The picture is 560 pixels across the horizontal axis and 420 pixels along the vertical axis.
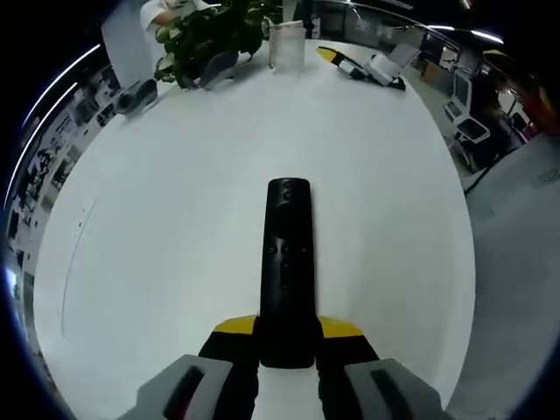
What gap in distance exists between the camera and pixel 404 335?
106 mm

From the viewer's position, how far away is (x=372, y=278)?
130 mm

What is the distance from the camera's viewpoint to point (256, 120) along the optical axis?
228 millimetres

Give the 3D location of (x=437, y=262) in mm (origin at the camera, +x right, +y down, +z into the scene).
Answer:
(140, 36, 130)

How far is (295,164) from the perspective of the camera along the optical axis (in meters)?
0.184

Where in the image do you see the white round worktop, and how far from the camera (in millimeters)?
(157, 227), 158 millimeters

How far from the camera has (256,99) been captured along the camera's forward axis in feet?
0.862

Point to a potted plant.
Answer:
(206, 35)

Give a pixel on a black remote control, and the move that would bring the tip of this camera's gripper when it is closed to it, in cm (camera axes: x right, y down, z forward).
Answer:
[288, 263], offset (0.2, -2.5, -1.0)

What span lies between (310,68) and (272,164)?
0.385 m

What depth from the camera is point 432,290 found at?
12.0 centimetres

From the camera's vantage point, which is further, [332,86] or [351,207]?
[332,86]

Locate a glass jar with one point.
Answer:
[288, 44]

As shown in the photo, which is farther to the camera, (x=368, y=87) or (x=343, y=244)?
(x=368, y=87)

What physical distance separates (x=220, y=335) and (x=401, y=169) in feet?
0.749

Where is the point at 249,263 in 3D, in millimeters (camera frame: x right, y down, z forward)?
(-31, 31, 140)

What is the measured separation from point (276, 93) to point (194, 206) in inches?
9.89

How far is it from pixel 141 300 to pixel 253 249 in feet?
0.416

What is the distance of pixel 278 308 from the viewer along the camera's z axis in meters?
0.103

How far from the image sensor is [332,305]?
123mm

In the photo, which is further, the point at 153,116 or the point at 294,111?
the point at 153,116
